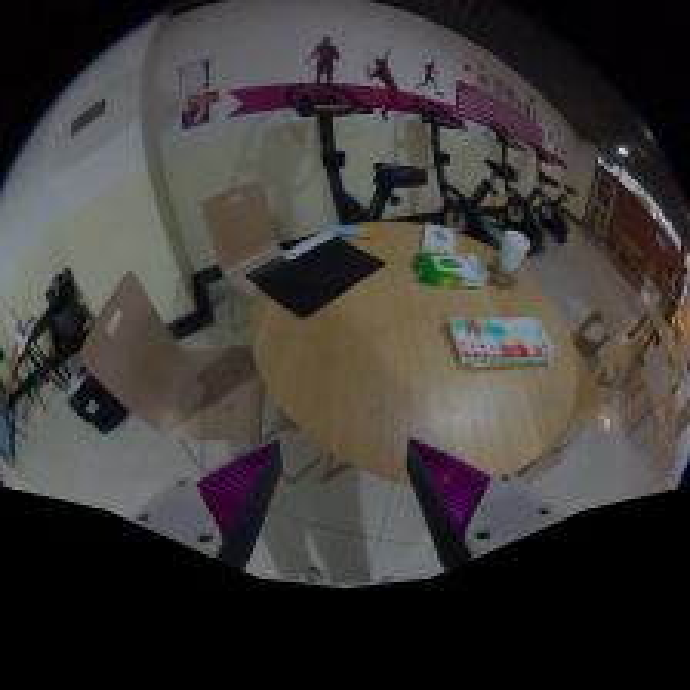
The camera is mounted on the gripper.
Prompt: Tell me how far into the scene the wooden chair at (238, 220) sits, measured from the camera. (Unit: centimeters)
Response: 118.4

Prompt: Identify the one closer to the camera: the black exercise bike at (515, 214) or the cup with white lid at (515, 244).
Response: cup with white lid

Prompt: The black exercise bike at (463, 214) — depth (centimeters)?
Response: 196.4

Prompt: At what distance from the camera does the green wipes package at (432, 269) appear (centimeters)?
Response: 67.2

